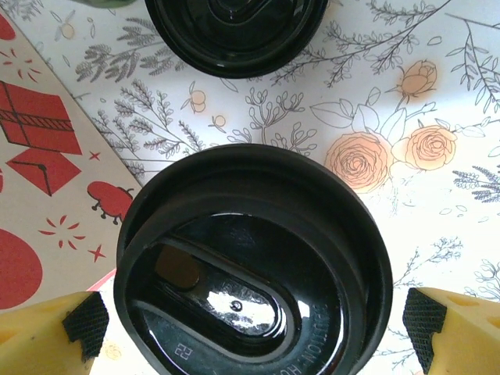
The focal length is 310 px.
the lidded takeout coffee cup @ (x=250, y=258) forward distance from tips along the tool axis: 0.6 centimetres
